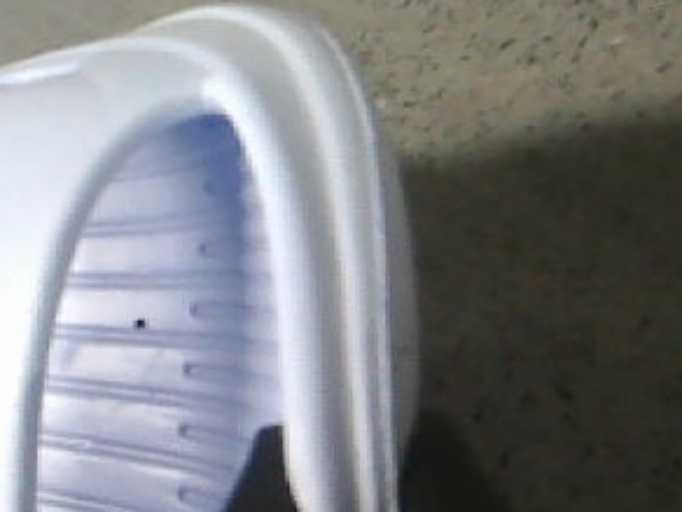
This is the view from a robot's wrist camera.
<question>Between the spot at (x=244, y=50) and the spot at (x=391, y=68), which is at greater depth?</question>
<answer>the spot at (x=391, y=68)</answer>
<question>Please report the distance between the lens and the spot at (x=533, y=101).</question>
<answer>26.9 cm</answer>
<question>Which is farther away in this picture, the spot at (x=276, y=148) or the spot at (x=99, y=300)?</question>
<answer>the spot at (x=99, y=300)</answer>
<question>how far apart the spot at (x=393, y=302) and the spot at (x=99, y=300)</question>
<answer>6.8 cm</answer>
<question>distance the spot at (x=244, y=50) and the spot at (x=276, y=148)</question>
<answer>1.9 cm</answer>
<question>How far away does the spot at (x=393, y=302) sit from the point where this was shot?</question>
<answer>10.0 cm</answer>
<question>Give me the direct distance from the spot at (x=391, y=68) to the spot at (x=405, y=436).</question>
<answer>24.0 cm</answer>
